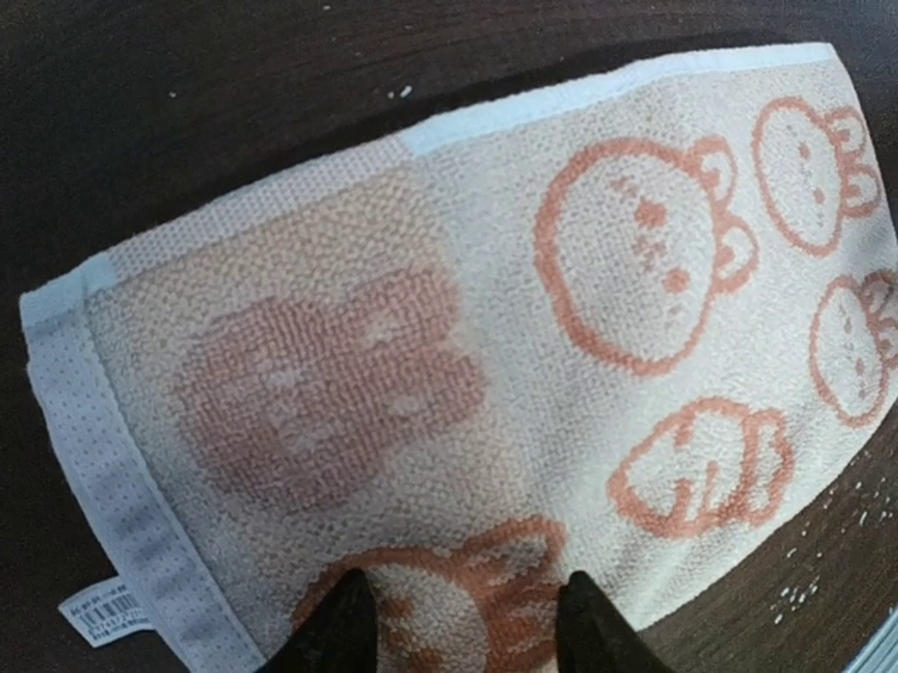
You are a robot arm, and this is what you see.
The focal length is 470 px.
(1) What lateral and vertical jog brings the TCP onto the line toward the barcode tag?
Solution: 9.1 centimeters left, 0.8 centimeters down
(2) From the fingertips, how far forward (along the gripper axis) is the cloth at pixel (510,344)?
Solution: 2.2 centimeters
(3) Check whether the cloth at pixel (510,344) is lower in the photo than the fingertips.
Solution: no
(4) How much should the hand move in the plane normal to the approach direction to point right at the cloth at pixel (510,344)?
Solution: 0.8 centimeters right, 5.0 centimeters up
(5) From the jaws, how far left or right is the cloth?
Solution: 0.8 centimeters right
